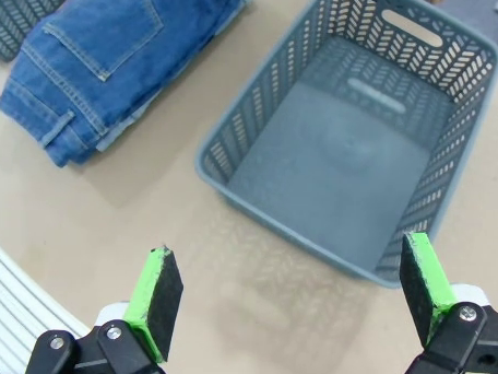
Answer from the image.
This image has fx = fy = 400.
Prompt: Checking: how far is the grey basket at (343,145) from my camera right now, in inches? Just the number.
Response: 19.4

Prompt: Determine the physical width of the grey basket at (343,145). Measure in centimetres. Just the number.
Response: 22.2

